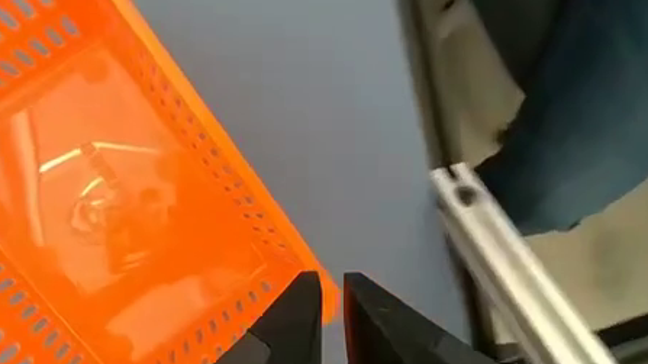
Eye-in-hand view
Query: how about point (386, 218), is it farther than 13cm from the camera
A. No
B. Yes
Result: B.
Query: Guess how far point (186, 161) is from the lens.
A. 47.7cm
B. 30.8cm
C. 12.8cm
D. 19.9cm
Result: D.
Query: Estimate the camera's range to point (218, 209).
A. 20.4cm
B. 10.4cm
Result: A.
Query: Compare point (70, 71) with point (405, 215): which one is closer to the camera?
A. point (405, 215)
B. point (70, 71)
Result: B.
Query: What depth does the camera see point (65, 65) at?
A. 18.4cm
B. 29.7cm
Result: A.
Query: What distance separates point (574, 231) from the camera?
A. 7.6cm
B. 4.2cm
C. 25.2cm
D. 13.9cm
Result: C.
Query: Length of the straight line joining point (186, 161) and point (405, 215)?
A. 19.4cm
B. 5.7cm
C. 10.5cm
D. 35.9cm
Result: C.
